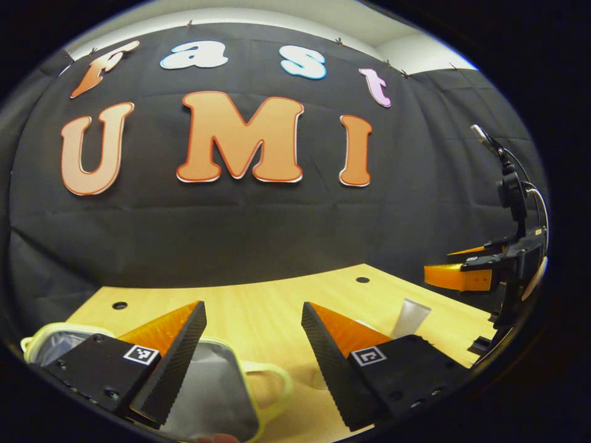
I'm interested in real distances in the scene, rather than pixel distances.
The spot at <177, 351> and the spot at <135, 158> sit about 59.6 centimeters from each other.
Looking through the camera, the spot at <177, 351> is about 6.4 centimeters away.
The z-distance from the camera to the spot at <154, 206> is 47.5 centimeters.
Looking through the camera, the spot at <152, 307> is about 42.5 centimeters away.
